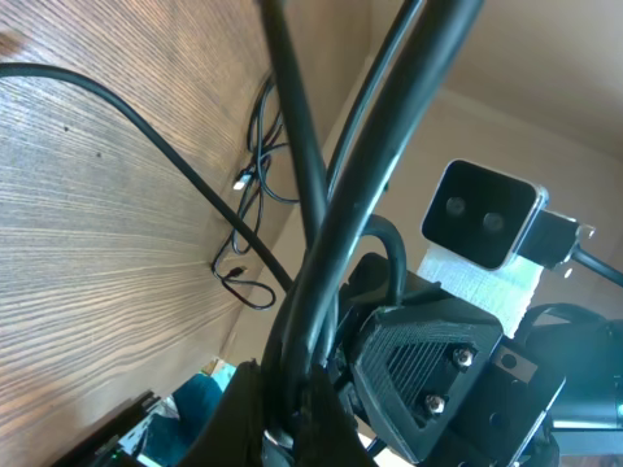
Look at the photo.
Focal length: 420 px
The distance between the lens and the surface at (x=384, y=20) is 31.2 in.
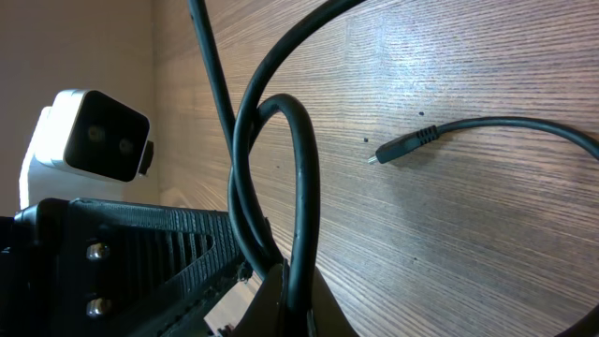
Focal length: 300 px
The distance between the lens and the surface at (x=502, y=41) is 6.8 in.
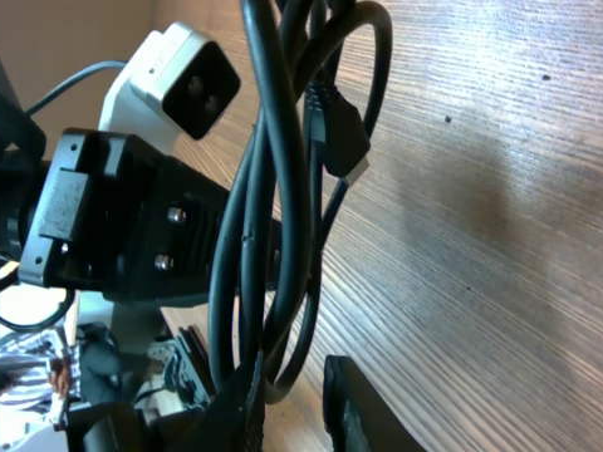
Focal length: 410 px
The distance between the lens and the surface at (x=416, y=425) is 10.2 in.
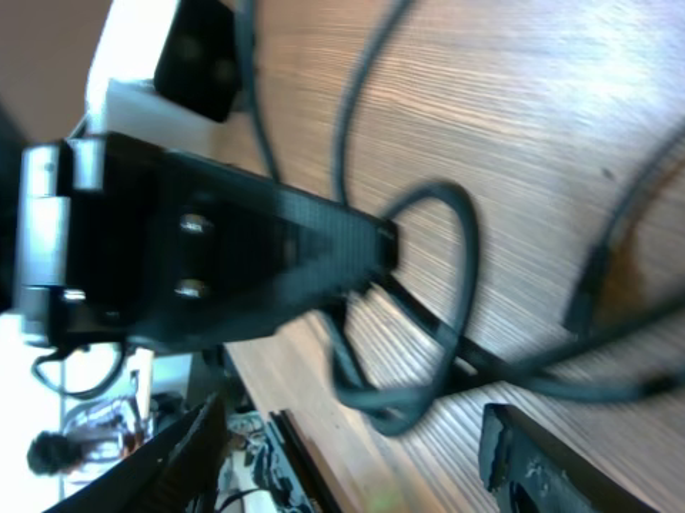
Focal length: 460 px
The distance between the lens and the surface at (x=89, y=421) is 96.8 in.
